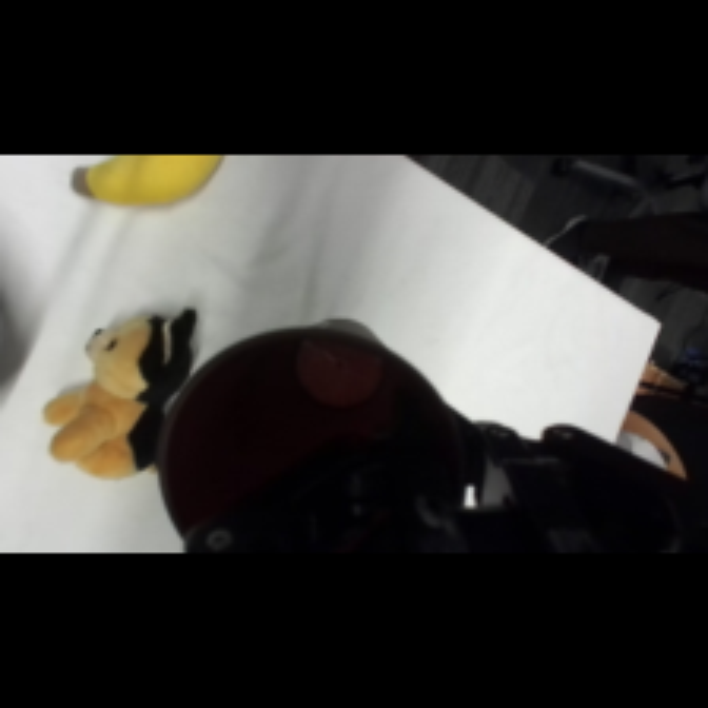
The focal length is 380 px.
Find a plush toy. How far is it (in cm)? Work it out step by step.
Location: (112, 425)
Endpoints: (86, 468), (146, 321)
Size in the image = sqrt((146 - 86)^2 + (468 - 321)^2) = 159 px
Physical size ≈ 10.8 cm
Distance = focal length * physical size / size in the image = 380 * 10.8 / 159 = 25.8 cm
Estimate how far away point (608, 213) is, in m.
2.090
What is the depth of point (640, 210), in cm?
216.5
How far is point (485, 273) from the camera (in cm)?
43.1
